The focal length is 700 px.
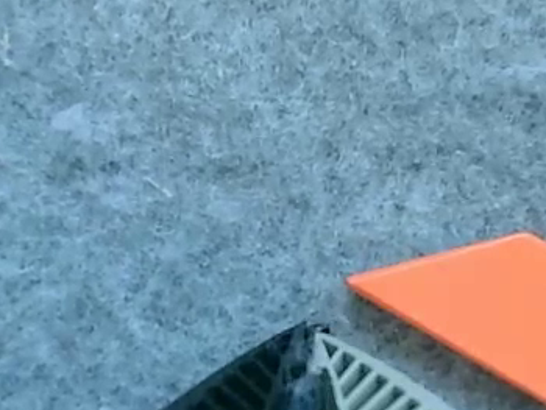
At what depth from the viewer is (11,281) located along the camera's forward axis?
137 mm

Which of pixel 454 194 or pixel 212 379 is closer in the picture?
pixel 212 379

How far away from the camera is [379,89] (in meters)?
0.135

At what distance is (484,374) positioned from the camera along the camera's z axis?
127 millimetres

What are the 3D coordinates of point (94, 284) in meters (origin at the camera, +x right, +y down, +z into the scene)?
(-0.033, 0.015, 0.135)

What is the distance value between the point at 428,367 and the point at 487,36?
2.54 inches

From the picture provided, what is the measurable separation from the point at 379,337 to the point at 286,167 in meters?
0.037

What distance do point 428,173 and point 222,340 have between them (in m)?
0.050

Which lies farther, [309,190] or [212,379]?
[309,190]

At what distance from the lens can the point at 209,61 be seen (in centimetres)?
13.9

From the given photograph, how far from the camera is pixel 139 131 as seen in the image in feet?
0.454

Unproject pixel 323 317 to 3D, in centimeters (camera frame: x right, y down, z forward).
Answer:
(0.9, 2.1, 13.1)

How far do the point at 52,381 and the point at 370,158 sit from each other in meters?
0.072

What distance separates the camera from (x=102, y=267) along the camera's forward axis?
136mm

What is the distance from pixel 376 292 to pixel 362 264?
0.010 meters

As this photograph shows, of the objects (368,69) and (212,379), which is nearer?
(212,379)

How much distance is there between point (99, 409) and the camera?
0.132 metres

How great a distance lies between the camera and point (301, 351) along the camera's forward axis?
4.78 inches

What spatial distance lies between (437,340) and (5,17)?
0.102 meters

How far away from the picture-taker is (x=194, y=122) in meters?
0.138

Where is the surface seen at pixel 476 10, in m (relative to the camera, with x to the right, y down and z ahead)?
(0.040, -0.038, 0.136)
